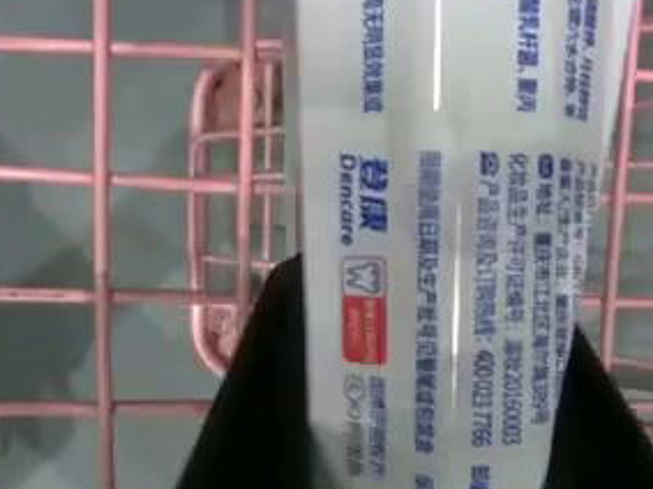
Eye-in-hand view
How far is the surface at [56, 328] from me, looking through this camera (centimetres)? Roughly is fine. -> Roughly 77 centimetres from the viewpoint.
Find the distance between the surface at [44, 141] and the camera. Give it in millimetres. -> It's about 766 millimetres away.
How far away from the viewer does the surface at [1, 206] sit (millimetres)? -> 770 millimetres.
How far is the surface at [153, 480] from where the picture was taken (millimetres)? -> Roughly 749 millimetres.
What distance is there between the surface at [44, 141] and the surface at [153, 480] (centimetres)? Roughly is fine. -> Straight line: 35 centimetres.
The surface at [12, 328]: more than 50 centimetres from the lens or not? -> Yes.
